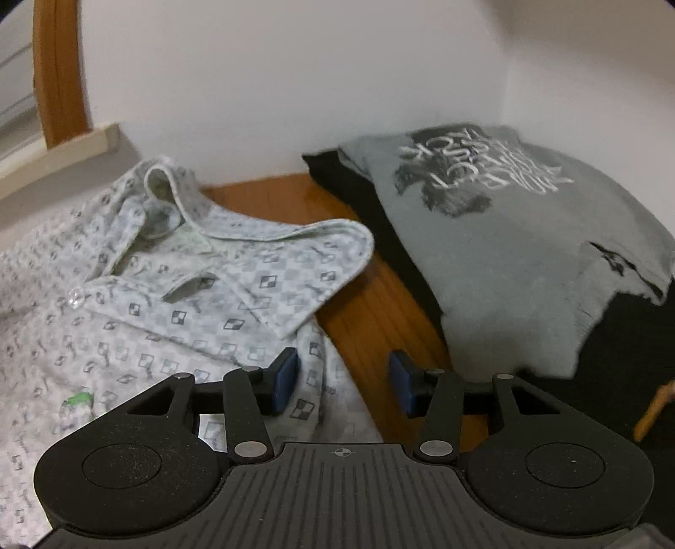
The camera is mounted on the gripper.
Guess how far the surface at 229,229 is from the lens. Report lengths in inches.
The depth of the surface at 229,229 is 9.8 inches.
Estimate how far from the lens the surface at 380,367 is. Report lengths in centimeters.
Relative to the camera, the surface at 380,367 sits at a depth of 17.7 centimeters.
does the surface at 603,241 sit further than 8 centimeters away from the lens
Yep.
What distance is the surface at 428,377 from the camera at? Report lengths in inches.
The distance from the camera to the surface at 428,377 is 4.1 inches.
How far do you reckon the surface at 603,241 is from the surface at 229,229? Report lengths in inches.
A string stretched from the surface at 603,241 to the surface at 229,229 would measure 11.3 inches.
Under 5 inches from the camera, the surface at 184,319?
Nope.
